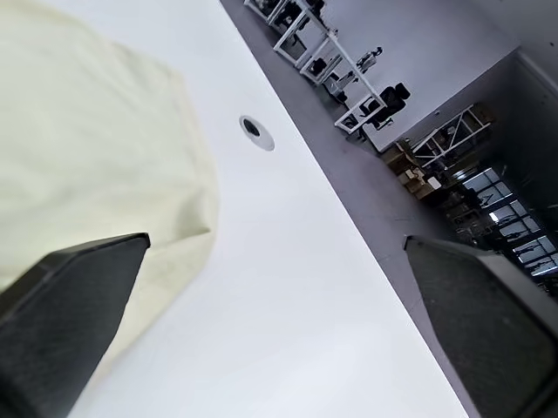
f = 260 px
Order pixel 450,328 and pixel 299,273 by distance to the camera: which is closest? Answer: Going with pixel 450,328.
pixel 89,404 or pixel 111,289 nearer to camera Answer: That's pixel 111,289.
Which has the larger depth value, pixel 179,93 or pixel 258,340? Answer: Looks like pixel 179,93.
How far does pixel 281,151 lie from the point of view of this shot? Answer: 38.3 cm or so.
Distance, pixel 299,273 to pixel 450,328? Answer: Close to 19.0 cm.
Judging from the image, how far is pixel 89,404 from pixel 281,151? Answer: Straight line: 33.9 cm.
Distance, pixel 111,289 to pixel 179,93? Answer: That's roughly 27.1 cm.
